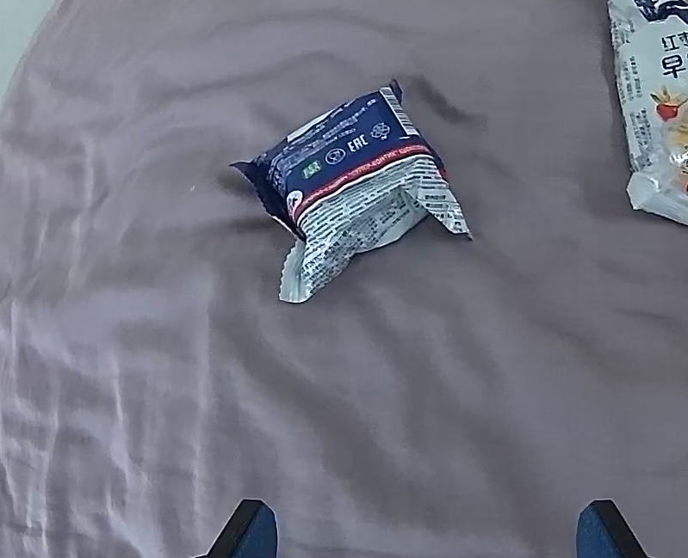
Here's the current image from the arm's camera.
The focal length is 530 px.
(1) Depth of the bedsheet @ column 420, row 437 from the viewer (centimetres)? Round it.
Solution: 18 centimeters
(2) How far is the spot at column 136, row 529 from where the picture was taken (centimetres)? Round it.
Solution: 20 centimeters
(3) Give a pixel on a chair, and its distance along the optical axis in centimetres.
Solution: I don't see the chair anywhere in the frame.
